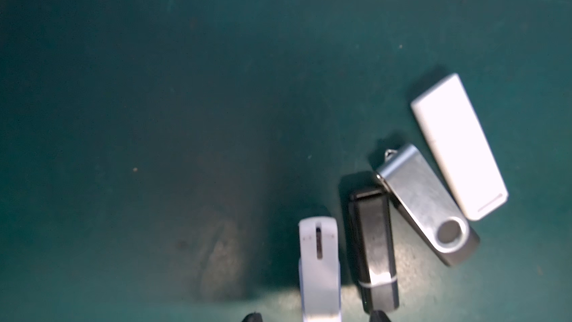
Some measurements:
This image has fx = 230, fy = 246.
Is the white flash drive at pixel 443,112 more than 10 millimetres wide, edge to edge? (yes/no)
yes
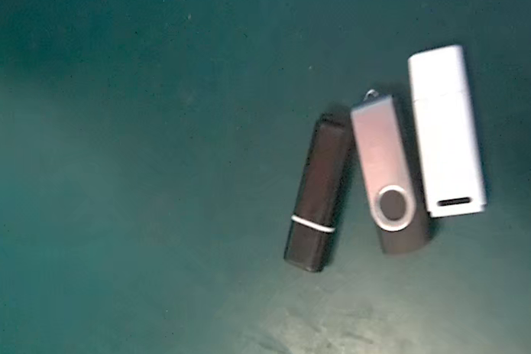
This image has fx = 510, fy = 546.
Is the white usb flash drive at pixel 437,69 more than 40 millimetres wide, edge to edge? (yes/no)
no
